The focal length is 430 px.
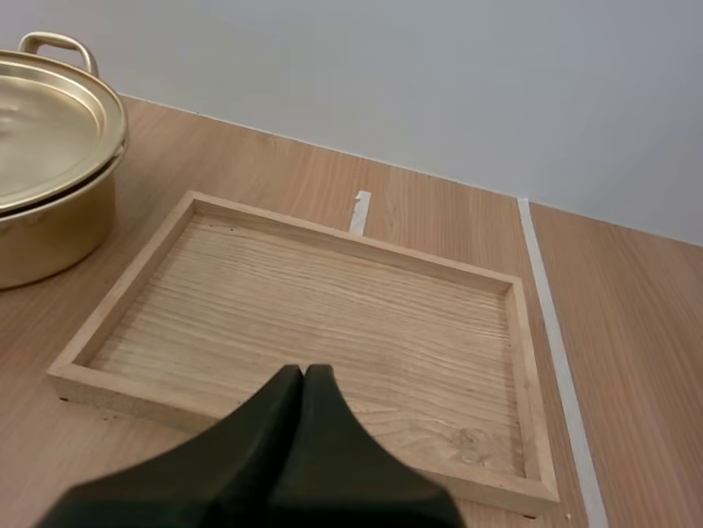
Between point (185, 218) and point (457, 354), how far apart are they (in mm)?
213

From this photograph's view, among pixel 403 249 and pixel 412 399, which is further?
pixel 403 249

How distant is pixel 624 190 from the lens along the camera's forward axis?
42.7cm

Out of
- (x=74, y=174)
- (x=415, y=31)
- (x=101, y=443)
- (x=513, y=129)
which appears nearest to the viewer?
(x=101, y=443)

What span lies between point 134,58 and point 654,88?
0.47 meters

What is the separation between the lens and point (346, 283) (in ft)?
1.01

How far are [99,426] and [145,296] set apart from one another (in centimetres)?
8.0

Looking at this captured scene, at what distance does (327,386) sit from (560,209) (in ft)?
1.40

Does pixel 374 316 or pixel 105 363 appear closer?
pixel 105 363

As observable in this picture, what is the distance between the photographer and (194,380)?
0.768ft

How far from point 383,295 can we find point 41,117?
0.809 ft

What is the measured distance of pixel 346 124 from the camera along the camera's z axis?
0.42 meters

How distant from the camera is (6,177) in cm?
22.3

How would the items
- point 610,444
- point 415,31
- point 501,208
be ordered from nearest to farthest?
point 610,444 → point 415,31 → point 501,208

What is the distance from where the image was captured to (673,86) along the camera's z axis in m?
0.36

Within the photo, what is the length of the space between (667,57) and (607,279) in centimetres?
18.8

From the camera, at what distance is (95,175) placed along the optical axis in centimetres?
24.3

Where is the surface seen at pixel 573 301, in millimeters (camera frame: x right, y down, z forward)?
(184, 28, 355)

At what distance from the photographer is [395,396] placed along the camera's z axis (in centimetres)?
25.2

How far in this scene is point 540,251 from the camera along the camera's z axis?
0.40 meters

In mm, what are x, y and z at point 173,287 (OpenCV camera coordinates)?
(-117, 12, 273)

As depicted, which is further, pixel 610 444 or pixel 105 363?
pixel 610 444

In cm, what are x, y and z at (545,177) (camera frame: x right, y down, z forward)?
(19.4, -9.2, 43.1)
